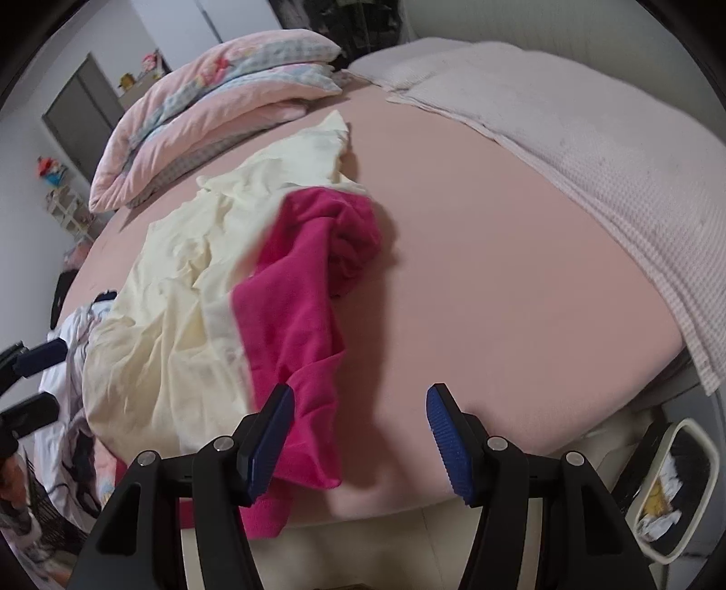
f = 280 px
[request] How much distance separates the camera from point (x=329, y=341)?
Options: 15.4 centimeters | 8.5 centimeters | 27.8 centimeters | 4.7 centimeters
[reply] 15.4 centimeters
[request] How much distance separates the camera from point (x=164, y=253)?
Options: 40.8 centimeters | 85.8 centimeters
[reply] 40.8 centimeters
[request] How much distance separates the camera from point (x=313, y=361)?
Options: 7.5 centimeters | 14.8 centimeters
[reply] 14.8 centimeters
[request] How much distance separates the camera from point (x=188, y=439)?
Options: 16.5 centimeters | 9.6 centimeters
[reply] 16.5 centimeters
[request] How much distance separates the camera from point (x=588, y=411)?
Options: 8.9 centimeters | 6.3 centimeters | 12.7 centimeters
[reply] 12.7 centimeters
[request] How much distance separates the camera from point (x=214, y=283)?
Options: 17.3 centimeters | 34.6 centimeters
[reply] 17.3 centimeters
